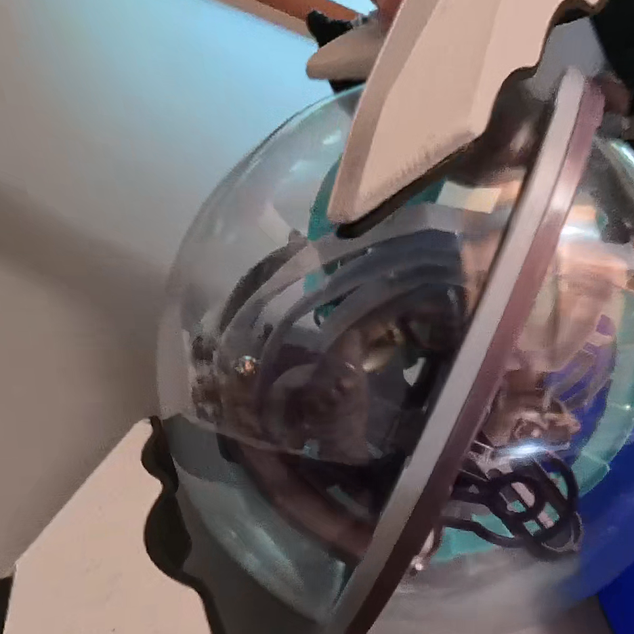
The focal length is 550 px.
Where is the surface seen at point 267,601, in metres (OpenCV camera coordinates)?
(-0.018, 0.101, 0.184)

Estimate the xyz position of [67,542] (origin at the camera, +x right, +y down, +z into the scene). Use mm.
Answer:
(-39, 37, 91)

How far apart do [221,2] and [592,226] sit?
1.961 ft

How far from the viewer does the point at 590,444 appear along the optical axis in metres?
0.093

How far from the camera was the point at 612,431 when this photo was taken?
9.4 cm

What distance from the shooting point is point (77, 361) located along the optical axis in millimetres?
247

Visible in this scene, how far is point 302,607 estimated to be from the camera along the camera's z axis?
11.0 cm

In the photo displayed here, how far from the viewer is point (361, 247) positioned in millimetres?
107

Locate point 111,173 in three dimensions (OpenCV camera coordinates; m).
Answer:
(-0.104, -0.070, 0.356)

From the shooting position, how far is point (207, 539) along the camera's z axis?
198mm

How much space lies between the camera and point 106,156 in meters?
0.366

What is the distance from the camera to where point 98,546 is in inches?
3.48

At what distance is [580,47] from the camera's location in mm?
166
